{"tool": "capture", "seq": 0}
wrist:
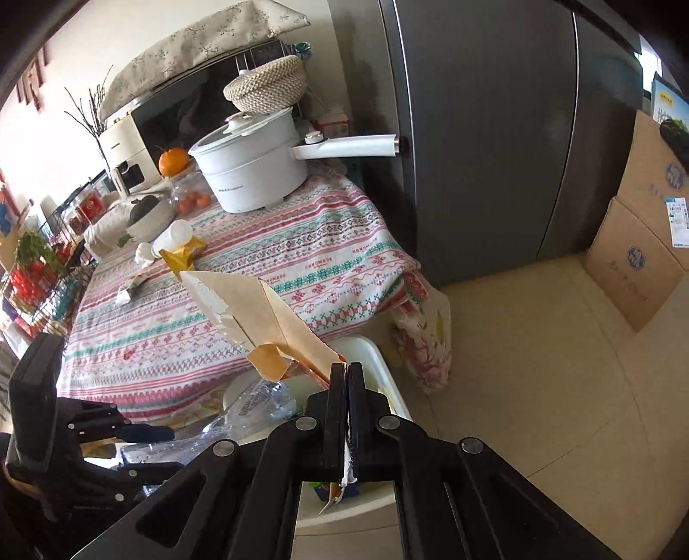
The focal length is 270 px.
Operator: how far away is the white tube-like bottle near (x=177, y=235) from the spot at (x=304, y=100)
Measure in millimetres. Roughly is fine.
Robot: 515 mm.
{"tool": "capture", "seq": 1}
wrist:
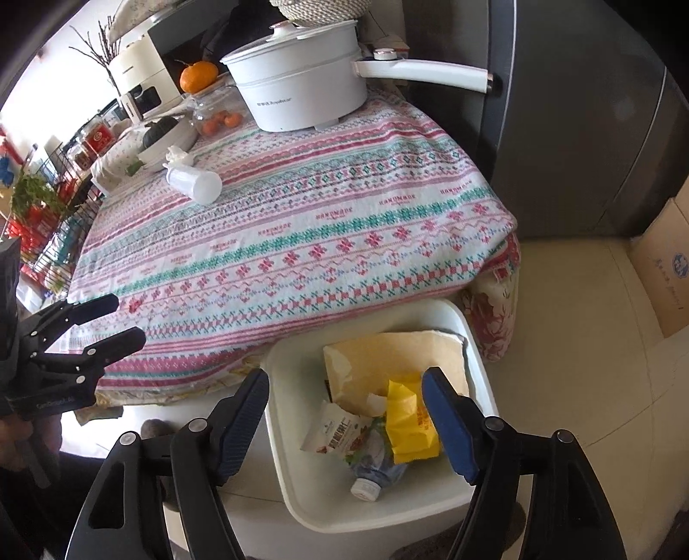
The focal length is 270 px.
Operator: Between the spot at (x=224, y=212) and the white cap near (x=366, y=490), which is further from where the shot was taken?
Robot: The spot at (x=224, y=212).
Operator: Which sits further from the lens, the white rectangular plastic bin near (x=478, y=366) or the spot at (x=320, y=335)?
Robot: The spot at (x=320, y=335).
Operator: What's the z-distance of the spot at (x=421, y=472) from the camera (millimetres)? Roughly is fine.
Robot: 290 mm.
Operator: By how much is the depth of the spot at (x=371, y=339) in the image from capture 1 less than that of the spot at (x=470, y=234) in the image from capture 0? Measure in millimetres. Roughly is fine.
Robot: 220 mm.
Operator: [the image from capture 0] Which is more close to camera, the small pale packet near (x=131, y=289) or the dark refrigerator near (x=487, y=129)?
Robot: The dark refrigerator.
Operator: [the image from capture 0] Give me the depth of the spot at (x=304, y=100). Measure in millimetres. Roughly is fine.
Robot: 580 mm.
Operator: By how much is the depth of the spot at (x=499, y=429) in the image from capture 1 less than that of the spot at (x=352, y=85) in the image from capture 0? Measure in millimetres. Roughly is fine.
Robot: 556 mm.
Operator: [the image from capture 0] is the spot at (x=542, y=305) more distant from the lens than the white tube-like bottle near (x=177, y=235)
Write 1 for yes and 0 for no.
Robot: 1
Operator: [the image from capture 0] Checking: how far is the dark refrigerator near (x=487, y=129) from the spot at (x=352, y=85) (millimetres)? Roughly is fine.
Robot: 521 mm.
